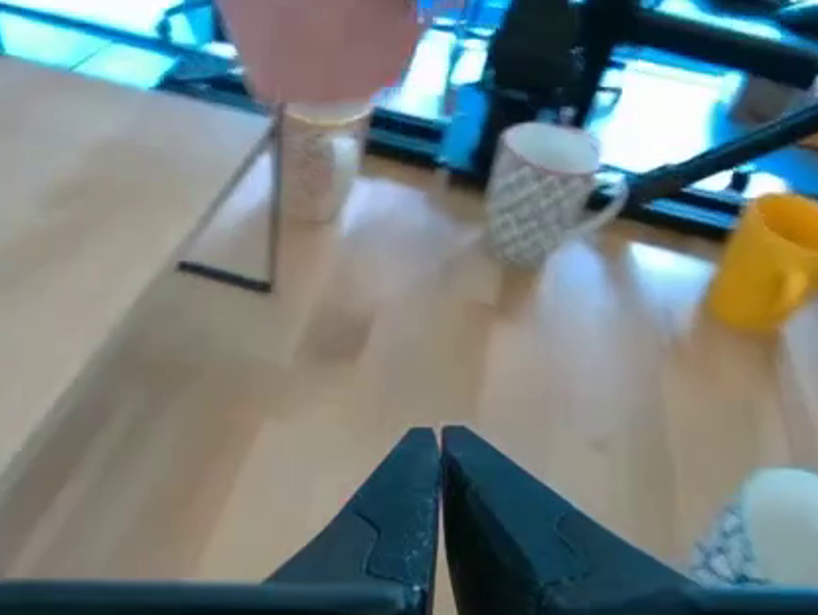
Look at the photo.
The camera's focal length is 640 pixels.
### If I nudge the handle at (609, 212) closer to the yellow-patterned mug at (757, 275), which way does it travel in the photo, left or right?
right

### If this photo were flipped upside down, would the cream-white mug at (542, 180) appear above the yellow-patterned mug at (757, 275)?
no

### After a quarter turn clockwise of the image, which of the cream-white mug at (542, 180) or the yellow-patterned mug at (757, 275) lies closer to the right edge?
the cream-white mug

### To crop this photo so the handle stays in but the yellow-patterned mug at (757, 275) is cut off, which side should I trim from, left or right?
right

